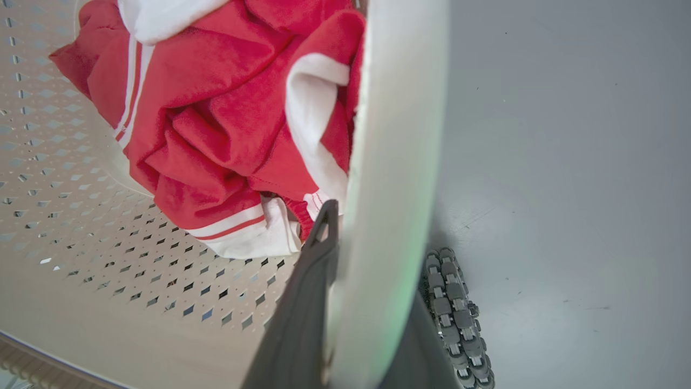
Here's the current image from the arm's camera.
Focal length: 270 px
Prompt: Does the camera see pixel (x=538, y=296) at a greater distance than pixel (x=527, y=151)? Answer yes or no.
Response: Yes

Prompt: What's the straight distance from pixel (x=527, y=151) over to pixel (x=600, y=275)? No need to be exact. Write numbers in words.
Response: Twenty-five centimetres

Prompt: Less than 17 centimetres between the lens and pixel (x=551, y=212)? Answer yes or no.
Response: No

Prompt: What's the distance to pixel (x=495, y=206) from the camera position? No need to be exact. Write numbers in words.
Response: Forty-two centimetres

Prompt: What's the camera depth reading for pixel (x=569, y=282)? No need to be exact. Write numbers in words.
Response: Forty-three centimetres

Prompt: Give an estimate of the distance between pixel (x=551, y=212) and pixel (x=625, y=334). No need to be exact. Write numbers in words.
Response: Twenty-eight centimetres

